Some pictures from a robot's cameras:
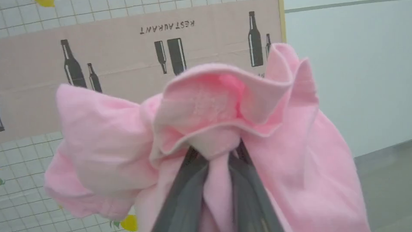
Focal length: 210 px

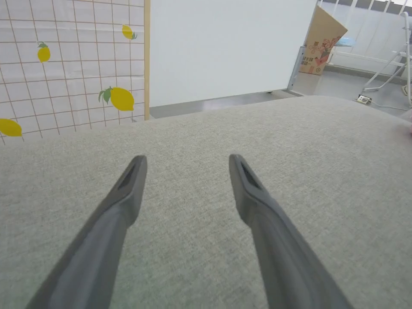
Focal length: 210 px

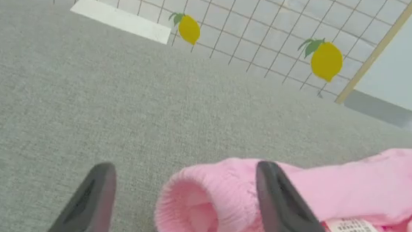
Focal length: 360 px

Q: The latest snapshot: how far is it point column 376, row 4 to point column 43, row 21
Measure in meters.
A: approximately 0.723m
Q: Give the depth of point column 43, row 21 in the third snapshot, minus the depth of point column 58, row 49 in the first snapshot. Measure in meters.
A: -0.314m
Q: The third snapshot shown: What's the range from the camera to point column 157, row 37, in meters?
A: approximately 0.825m
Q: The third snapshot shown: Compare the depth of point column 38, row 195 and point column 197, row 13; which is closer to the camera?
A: point column 38, row 195
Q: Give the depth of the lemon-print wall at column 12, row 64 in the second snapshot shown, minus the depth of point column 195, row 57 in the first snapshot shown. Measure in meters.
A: -0.245m
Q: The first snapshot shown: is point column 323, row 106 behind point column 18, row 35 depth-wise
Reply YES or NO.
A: YES
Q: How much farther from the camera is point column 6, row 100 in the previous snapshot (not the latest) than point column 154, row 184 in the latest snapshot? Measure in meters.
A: 0.270m
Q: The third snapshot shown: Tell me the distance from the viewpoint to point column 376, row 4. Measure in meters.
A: approximately 0.819m
